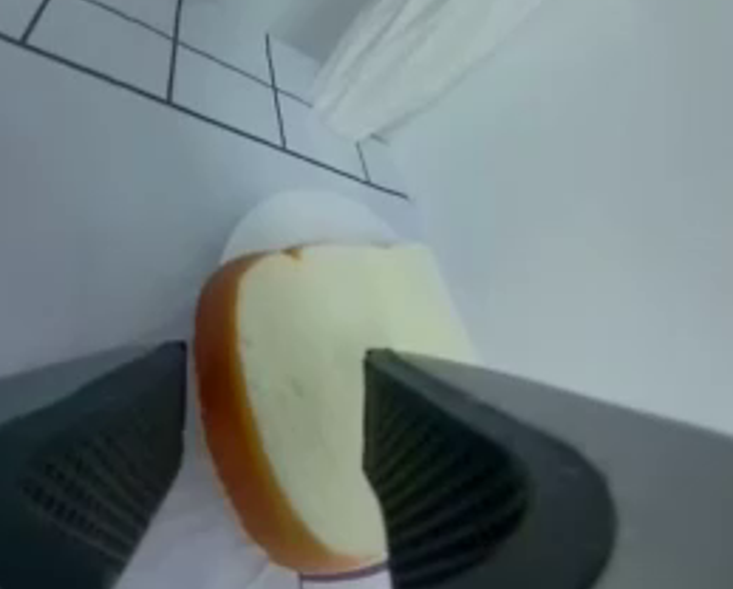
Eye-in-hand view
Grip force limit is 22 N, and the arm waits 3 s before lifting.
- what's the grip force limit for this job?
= The grip force limit is 22 N.
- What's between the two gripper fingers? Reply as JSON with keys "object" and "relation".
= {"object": "slice of bread", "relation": "between the gripper fingers"}
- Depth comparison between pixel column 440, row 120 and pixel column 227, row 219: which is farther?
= pixel column 440, row 120
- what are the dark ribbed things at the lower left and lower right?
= gripper fingers
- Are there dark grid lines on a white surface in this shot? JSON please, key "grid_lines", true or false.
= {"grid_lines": true}
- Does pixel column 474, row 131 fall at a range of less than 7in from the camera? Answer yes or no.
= No.
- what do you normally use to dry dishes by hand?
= a dish towel
